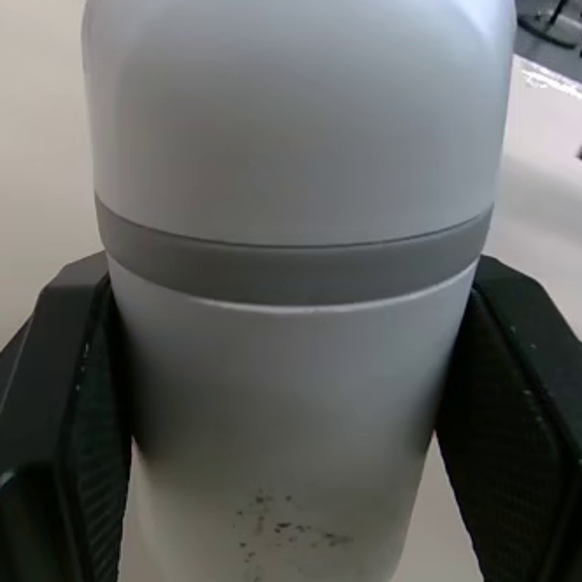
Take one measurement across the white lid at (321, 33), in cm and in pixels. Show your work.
Physical span ~ 4.0 cm
Endpoints: (85, 33), (512, 33)
Apparent span = 512 - 85 = 427 px
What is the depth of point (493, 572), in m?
0.070
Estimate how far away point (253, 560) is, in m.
0.082
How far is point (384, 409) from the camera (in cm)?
7.2
